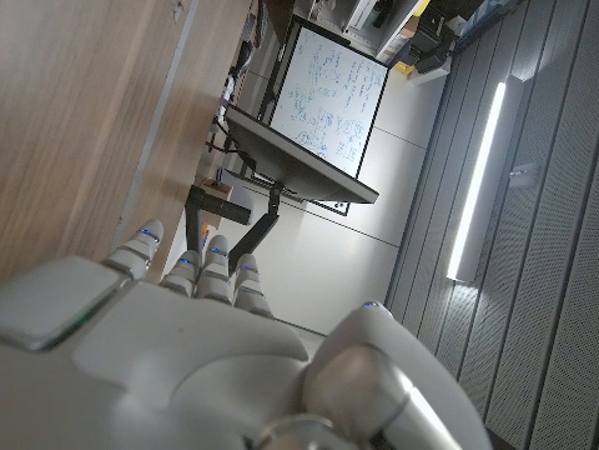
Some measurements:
<question>Estimate the camera's range to the point at (559, 320).</question>
<answer>roughly 1.33 m</answer>
<question>Guess how far the point at (530, 338) is from the lens.</question>
<answer>roughly 1.41 m</answer>
<question>Which one's further back, the point at (392, 233) or the point at (293, 104)?</question>
<answer>the point at (392, 233)</answer>
<question>depth from camera for the point at (511, 123)</question>
<answer>roughly 1.86 m</answer>
<question>From the point at (403, 184), how far is the point at (331, 26)?</question>
<answer>roughly 1.35 m</answer>
